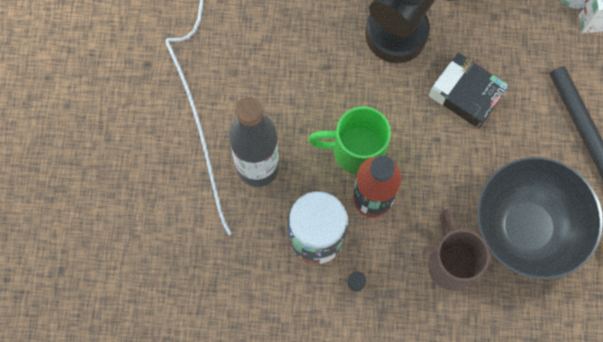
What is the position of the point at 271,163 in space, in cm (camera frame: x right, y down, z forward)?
(-4.0, -1.0, 113.7)

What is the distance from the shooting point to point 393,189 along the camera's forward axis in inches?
43.34

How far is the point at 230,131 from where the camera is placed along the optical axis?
3.562 ft

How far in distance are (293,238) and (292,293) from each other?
0.106m

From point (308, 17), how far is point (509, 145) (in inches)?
13.64

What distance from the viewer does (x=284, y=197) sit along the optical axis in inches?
47.68

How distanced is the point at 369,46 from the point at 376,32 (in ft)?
0.093

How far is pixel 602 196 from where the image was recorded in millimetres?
1213

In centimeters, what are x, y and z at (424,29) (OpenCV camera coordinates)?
(17.7, -20.3, 124.6)

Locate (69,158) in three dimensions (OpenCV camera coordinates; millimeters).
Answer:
(-327, -18, 1226)

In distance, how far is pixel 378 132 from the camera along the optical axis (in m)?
1.216

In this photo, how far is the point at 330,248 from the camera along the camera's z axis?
110.1 cm

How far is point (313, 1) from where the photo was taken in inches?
51.03

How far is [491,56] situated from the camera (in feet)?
4.174

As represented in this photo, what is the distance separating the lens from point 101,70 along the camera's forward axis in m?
1.264
